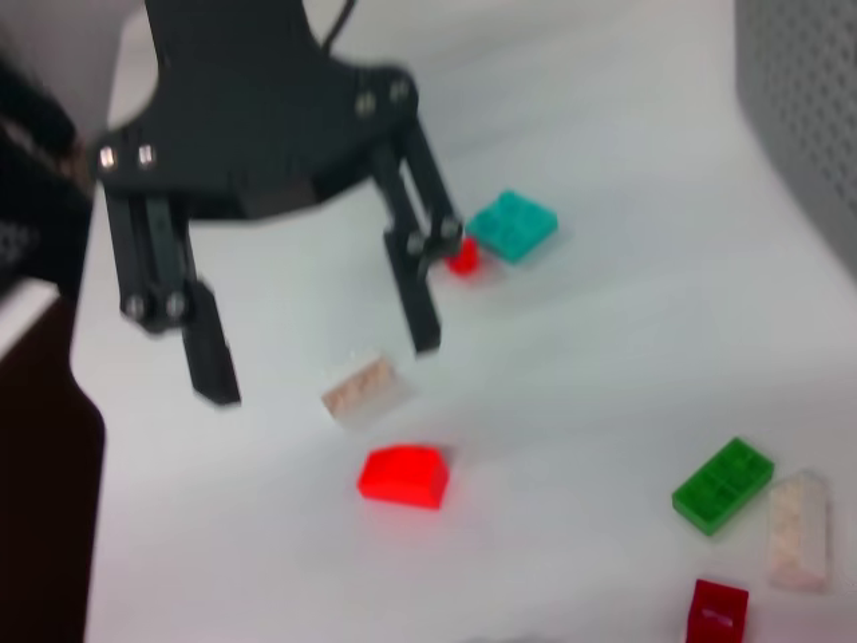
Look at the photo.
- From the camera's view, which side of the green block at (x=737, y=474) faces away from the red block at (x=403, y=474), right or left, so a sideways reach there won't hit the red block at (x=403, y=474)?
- Right.
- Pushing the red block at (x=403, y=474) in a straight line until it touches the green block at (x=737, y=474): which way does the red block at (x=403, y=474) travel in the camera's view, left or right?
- Right.
